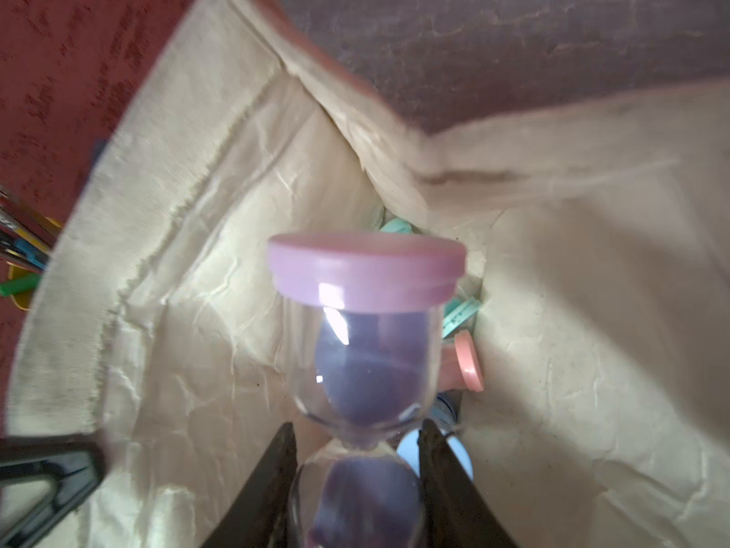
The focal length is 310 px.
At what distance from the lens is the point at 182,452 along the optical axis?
0.474ft

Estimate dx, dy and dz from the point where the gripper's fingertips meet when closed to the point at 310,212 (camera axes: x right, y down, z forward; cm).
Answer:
(-2.5, -7.9, 6.3)

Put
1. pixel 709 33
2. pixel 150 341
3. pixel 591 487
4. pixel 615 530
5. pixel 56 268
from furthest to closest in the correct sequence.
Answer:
pixel 709 33, pixel 591 487, pixel 615 530, pixel 150 341, pixel 56 268

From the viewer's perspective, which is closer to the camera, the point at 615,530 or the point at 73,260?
the point at 73,260

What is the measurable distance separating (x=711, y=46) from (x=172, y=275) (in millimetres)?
420

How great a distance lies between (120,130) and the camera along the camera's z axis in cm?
8.9

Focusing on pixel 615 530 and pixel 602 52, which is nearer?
pixel 615 530

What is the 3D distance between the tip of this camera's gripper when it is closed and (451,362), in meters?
0.160

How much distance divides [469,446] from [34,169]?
0.586 meters

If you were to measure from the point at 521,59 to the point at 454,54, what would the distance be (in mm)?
66

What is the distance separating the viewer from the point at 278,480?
0.076 metres

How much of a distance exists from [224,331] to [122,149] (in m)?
0.106

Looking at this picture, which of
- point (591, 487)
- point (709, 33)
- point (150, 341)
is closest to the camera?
point (150, 341)

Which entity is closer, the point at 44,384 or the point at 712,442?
the point at 44,384

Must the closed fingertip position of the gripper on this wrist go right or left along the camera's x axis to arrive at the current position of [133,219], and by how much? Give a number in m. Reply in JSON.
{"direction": "left", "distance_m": 0.078}

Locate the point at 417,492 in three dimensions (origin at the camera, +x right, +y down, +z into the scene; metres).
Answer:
(0.014, 0.054, 0.083)

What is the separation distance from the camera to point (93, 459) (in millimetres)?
115

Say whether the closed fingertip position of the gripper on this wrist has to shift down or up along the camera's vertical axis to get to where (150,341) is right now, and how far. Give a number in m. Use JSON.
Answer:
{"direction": "up", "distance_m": 0.020}

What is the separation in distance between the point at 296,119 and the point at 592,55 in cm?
31.0

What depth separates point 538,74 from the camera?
0.294 m

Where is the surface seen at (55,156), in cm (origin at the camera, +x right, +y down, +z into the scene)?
(-41.8, -14.8, 39.2)

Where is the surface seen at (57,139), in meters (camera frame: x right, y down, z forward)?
(-0.414, -0.169, 0.391)

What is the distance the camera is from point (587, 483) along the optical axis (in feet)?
0.621

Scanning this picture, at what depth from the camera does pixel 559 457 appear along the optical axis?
0.688 feet

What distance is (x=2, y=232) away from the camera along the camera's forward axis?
254 millimetres

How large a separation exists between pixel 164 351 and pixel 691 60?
427 millimetres

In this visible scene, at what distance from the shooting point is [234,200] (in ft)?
0.414
